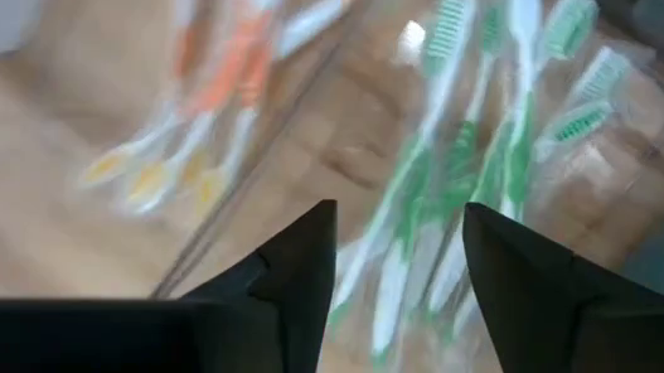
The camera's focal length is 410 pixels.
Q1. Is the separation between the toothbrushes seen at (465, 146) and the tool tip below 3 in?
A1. No.

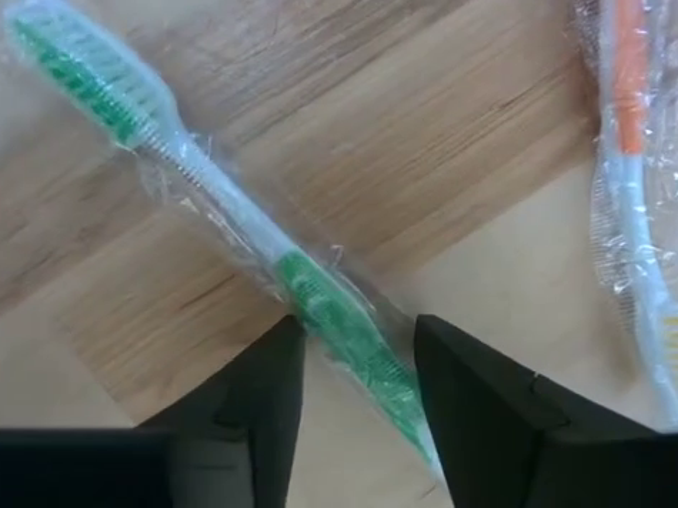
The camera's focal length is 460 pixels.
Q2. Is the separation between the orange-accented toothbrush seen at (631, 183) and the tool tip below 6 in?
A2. Yes.

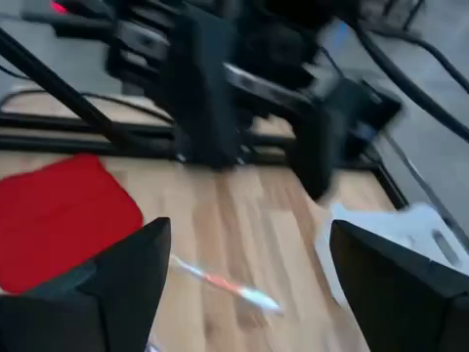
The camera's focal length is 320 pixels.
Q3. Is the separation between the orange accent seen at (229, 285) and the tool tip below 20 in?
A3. Yes.

